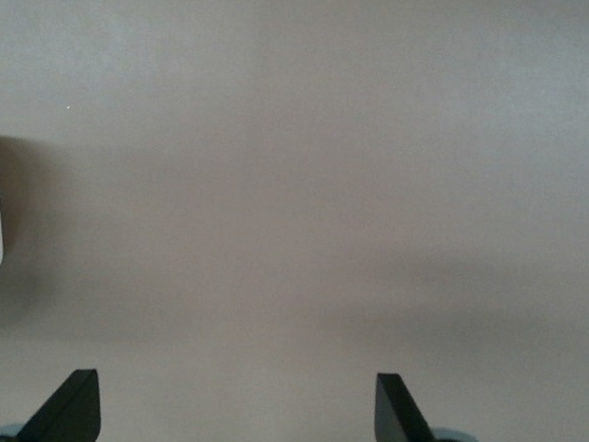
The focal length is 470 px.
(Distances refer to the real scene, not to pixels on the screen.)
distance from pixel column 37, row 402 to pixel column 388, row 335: 49.3 cm
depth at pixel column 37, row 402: 63.7 cm
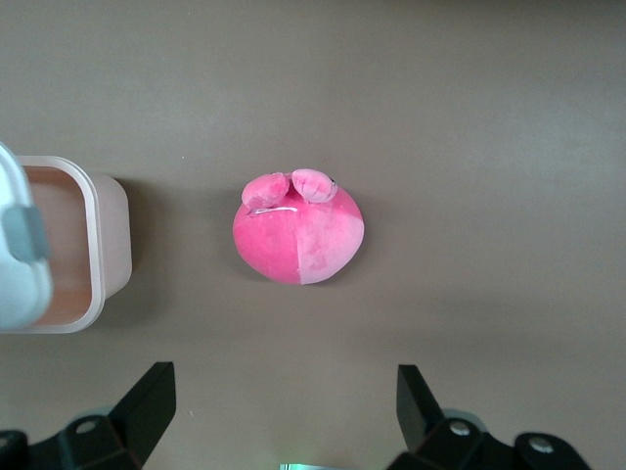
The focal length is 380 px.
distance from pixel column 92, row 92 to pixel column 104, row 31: 9.5 cm
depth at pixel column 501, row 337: 64.1 cm
